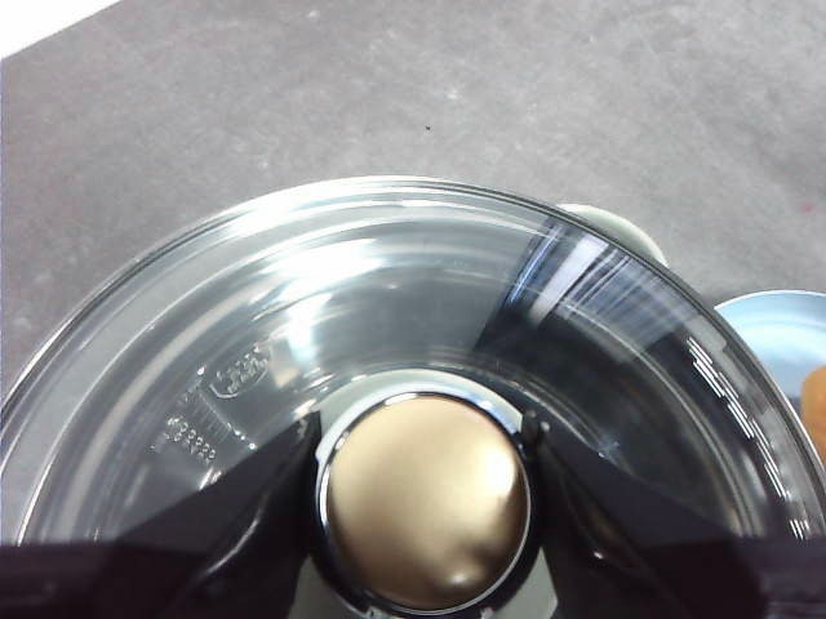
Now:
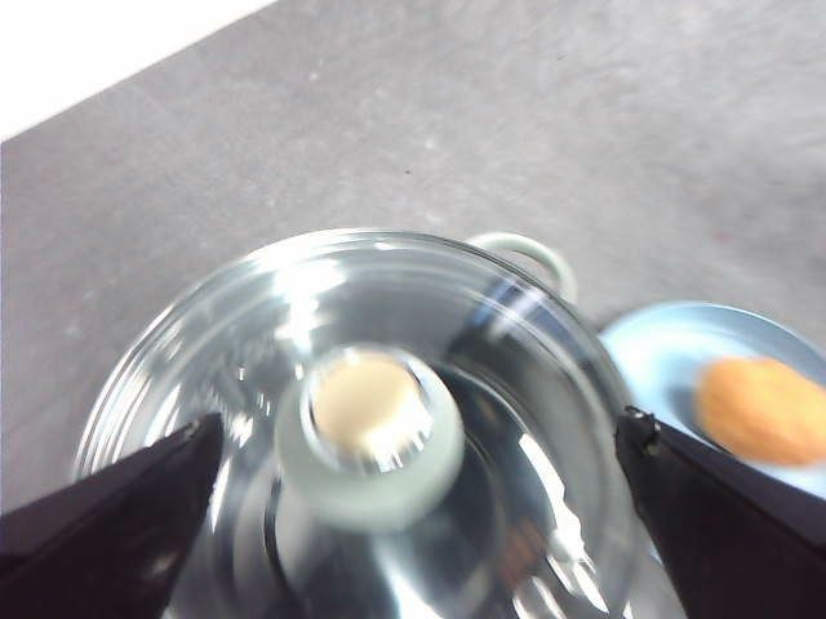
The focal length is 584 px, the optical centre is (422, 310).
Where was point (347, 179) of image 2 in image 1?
[356, 137]
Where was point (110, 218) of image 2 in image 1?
[70, 183]
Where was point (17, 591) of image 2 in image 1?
on the gripper
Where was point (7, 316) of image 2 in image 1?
out of view
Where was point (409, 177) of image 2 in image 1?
[430, 134]
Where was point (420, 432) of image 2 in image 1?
hidden
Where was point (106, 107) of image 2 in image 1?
[67, 51]
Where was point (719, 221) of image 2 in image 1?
[801, 188]
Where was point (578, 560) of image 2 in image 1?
out of view
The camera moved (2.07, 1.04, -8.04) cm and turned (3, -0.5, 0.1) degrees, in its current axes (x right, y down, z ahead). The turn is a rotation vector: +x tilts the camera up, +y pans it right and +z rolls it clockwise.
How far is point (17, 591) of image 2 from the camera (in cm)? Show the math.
Same point in image 1: it moves with the camera, so can't triangulate
Depth: about 7.2 cm
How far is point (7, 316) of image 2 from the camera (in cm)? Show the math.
Same point in image 1: out of view, so can't triangulate
Depth: about 45.2 cm
